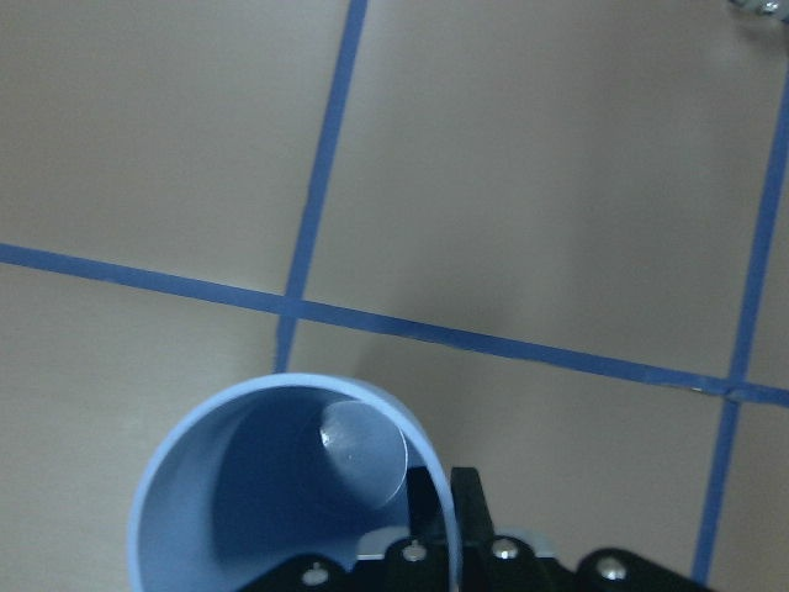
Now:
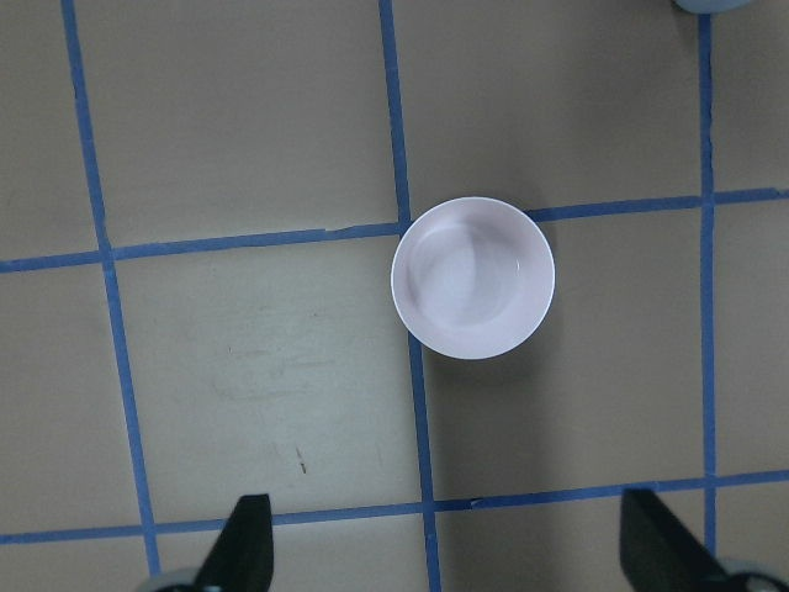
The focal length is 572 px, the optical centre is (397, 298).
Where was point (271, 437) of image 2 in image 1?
out of view
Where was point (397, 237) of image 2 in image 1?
out of view
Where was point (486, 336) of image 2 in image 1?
out of view
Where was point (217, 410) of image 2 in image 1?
out of view
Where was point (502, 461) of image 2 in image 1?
out of view
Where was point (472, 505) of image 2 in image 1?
out of view
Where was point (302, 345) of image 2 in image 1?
out of view
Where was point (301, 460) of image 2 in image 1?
out of view
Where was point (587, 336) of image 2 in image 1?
out of view
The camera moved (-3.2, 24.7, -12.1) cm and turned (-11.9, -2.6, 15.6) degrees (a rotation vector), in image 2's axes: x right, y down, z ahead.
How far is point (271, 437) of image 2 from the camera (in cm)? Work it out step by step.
In image 1: out of view, so can't triangulate
Depth by eye ≈ 48.0 cm
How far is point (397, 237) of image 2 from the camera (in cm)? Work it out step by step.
In image 1: out of view, so can't triangulate
Depth by eye ≈ 45.7 cm
